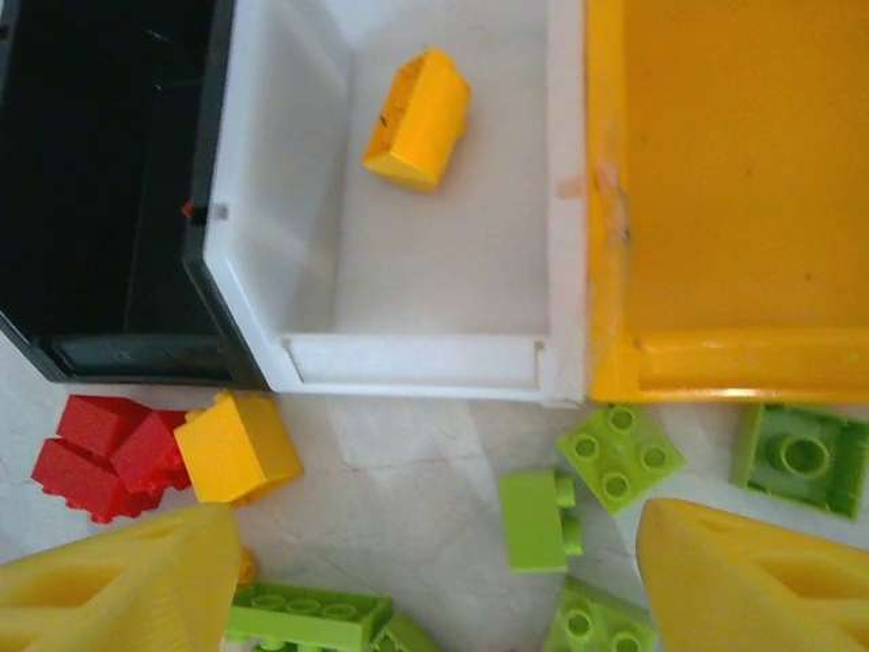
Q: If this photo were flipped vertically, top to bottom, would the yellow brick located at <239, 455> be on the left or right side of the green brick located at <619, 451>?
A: left
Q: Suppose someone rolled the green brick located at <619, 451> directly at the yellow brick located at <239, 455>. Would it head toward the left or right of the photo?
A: left
